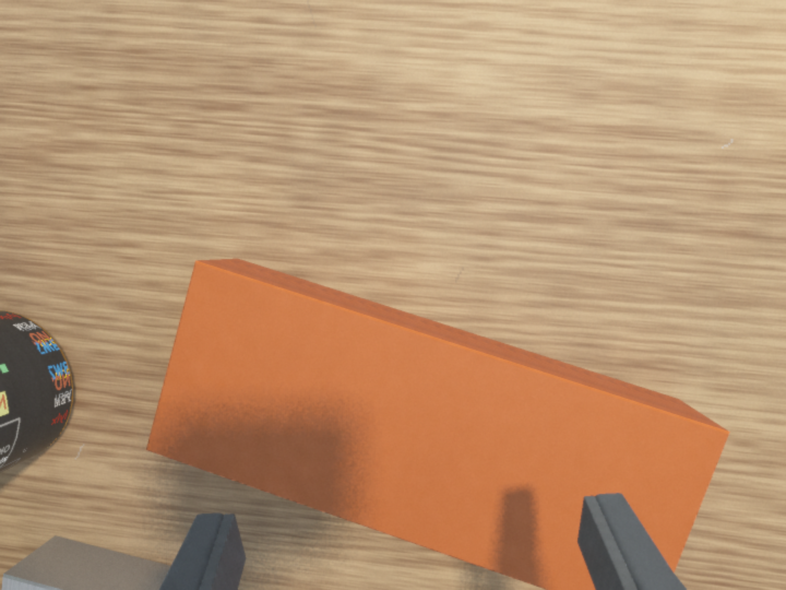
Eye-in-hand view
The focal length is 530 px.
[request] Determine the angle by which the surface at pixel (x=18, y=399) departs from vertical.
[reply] Approximately 0°
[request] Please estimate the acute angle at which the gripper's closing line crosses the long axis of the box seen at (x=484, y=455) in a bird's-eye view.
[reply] Approximately 20°
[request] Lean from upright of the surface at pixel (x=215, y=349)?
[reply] Approximately 90°
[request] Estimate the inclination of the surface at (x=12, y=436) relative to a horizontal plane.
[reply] Approximately 90°
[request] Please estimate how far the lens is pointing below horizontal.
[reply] Approximately 82°
